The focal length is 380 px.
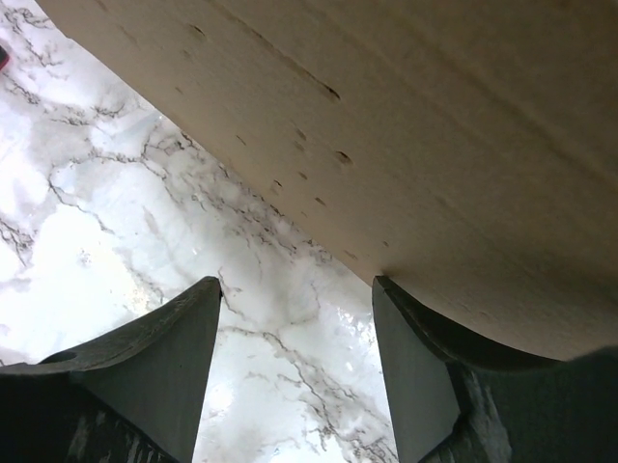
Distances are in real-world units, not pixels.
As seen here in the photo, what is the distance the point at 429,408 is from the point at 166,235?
203 millimetres

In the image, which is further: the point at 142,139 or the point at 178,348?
the point at 142,139

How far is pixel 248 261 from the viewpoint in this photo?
0.246 meters

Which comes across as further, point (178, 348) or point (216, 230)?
point (216, 230)

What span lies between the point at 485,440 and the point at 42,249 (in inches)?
10.50

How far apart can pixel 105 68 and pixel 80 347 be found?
0.240m

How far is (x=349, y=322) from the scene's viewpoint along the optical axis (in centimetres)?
24.6

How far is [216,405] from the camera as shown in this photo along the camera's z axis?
0.233m

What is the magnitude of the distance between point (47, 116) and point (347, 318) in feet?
0.782

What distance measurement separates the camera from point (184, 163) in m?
0.251

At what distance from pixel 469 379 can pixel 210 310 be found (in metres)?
0.098

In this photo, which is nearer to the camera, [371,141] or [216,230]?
[371,141]

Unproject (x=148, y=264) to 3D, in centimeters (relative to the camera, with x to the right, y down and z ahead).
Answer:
(-10.4, 2.0, 24.1)

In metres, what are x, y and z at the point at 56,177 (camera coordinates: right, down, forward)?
(-0.165, -0.036, 0.243)

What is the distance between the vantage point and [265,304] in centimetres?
24.3

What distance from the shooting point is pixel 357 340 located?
24.5 centimetres

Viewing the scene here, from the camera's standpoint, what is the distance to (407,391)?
0.338ft

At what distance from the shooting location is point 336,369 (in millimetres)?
241

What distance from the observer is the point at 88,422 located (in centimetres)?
6.3

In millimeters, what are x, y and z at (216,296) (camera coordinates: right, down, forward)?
(-37, 25, 147)

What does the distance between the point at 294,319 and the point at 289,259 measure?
38mm

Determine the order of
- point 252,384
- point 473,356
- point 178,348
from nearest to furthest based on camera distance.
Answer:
point 473,356 < point 178,348 < point 252,384

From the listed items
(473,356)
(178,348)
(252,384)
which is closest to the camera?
(473,356)
